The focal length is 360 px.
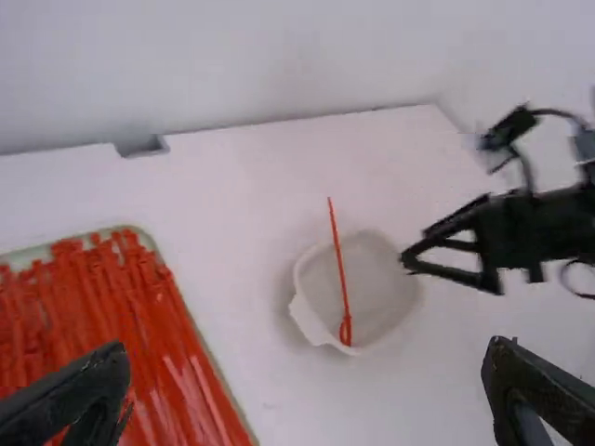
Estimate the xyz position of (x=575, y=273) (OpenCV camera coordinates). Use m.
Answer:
(0.593, 0.104, 0.790)

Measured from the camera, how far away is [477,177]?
84.9 cm

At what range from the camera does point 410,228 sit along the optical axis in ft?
2.075

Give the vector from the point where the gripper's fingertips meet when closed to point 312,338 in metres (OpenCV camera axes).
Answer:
(0.007, 0.086, 0.295)

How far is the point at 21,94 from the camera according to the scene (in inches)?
14.85

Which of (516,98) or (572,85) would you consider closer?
(572,85)

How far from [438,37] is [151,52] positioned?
59.8 centimetres

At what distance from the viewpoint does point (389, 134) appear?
2.583 feet

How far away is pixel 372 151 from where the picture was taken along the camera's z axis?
2.353ft

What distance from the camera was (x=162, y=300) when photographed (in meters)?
0.371

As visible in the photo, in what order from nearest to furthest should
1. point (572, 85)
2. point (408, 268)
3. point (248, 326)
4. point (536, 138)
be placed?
1. point (408, 268)
2. point (248, 326)
3. point (572, 85)
4. point (536, 138)

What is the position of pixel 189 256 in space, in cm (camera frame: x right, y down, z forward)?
(-13.6, 3.6, 42.5)

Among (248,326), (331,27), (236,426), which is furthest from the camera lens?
(331,27)

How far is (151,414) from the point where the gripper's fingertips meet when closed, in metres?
0.288

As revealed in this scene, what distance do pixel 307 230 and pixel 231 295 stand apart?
157 mm

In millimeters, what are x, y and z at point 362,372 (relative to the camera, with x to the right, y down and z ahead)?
(68, 175, 436)

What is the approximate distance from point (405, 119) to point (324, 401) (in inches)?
26.83

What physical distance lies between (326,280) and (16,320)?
1.083ft

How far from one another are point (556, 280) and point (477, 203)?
530 millimetres

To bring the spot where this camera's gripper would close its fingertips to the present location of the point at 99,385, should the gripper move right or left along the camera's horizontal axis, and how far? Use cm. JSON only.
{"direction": "left", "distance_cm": 4.7}

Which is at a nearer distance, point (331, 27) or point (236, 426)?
point (236, 426)

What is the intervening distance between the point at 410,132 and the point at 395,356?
0.545 metres

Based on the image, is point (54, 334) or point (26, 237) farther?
point (26, 237)

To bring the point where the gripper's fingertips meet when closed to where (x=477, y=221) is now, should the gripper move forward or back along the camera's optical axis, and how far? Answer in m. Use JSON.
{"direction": "forward", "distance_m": 0.177}

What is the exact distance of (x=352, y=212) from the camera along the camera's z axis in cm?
59.0

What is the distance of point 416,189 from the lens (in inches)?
28.04

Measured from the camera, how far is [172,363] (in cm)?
34.3
